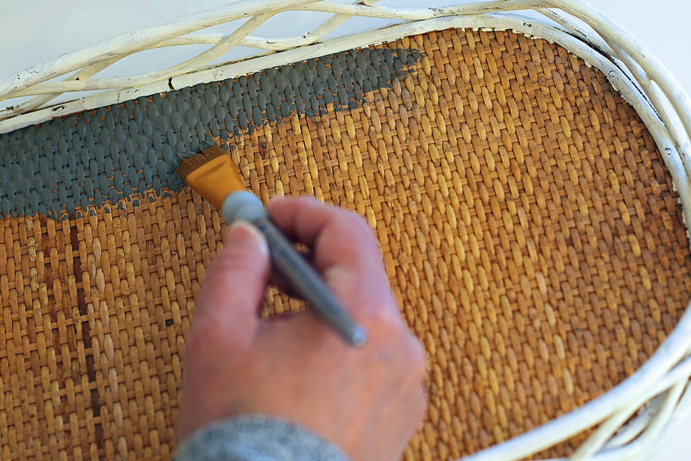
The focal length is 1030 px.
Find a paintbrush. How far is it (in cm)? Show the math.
Location: (280, 249)
Endpoints: (193, 153), (362, 344)
Span in pixels = sqrt((362 - 193)^2 + (344 - 153)^2) = 255 px
Actual span ≈ 10.8 cm
Distance = focal length * actual span / span in pixels = 1030 * 10.8 / 255 = 43.6 cm
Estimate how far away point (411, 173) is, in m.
0.514
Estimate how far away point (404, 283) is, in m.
0.494
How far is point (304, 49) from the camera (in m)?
0.542
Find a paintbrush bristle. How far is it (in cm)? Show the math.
Location: (198, 158)
Endpoints: (175, 172), (220, 146)
Span in pixels = sqrt((220 - 175)^2 + (172 - 146)^2) = 52 px
Actual span ≈ 2.5 cm
Distance = focal length * actual span / span in pixels = 1030 * 2.5 / 52 = 49.5 cm
